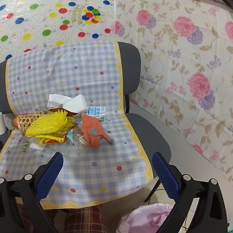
Question: For this image, is the small printed carton located at (96, 111) less than 30 centimetres away from the camera? Return a boolean.
Answer: False

Question: Report the depth value at point (139, 207). Use cm.
Answer: 33.1 centimetres.

Question: Estimate the distance between the camera and the orange glove located at (93, 133). Use cm.
Answer: 32.2 centimetres.

Question: Where along the depth axis is point (142, 80), counting from the camera in cm?
Answer: 63.8 centimetres.

Question: Can you tell me which is farther away, point (182, 77) or point (101, 168)?
Answer: Point (182, 77).

Question: point (62, 39) vs point (62, 116), which is further away
Answer: Point (62, 39).

